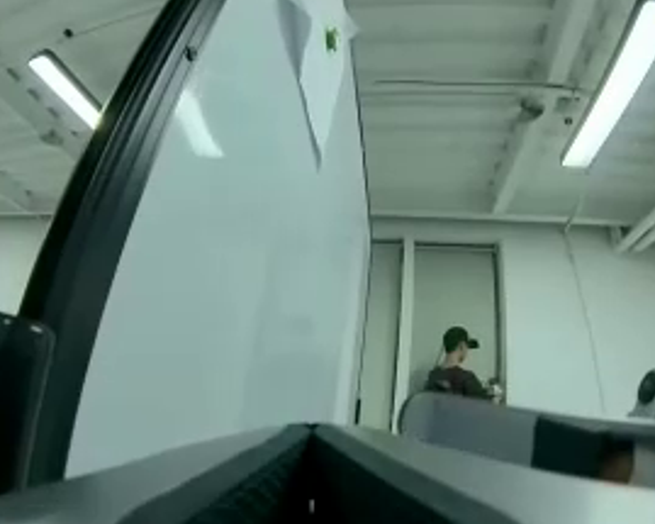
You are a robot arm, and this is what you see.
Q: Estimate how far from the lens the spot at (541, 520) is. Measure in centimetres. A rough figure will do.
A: 5 centimetres
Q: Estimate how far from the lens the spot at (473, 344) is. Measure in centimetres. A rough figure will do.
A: 244 centimetres
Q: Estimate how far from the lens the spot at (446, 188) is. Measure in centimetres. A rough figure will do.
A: 244 centimetres
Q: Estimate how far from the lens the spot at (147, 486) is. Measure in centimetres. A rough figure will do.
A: 7 centimetres
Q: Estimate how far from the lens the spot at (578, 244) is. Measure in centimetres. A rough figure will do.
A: 252 centimetres
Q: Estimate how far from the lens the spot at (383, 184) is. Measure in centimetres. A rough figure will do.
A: 247 centimetres
